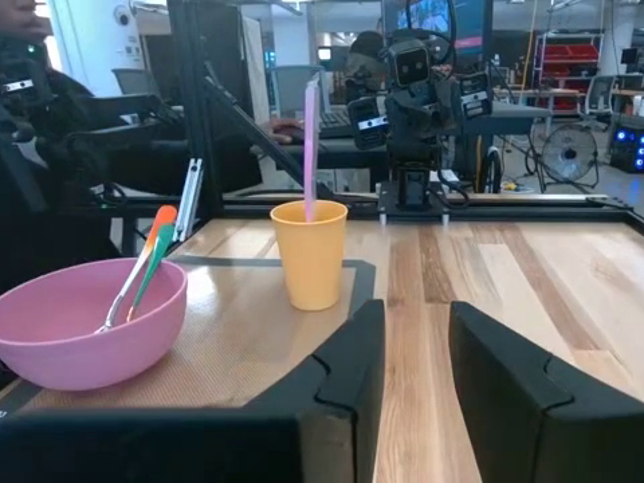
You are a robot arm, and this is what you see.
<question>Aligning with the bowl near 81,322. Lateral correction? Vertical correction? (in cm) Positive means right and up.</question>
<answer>[-29.2, -15.8]</answer>
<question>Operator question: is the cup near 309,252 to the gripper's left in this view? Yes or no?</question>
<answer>yes</answer>
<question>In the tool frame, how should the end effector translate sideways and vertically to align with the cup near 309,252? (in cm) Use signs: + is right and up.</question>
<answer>[-8.1, -11.0]</answer>
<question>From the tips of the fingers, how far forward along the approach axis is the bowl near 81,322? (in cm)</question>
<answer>26.0</answer>
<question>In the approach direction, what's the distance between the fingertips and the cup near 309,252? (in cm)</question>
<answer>31.9</answer>
